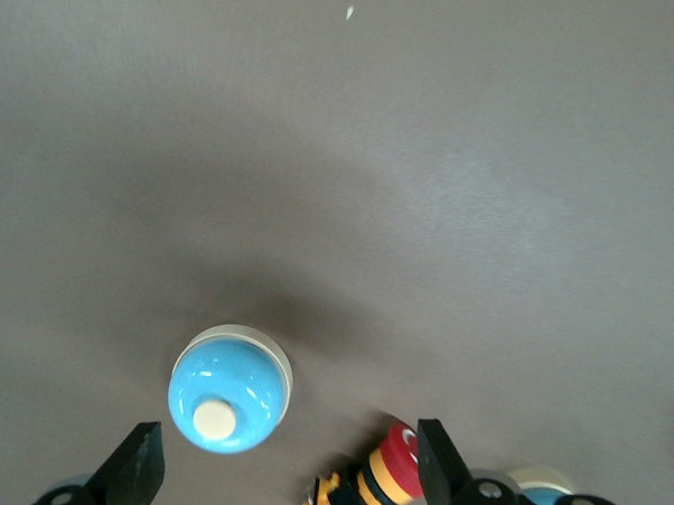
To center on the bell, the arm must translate left.
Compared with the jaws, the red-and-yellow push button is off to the right.
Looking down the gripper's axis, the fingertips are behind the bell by 3.9 centimeters.
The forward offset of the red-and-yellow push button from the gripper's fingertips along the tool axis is 4.5 centimeters.
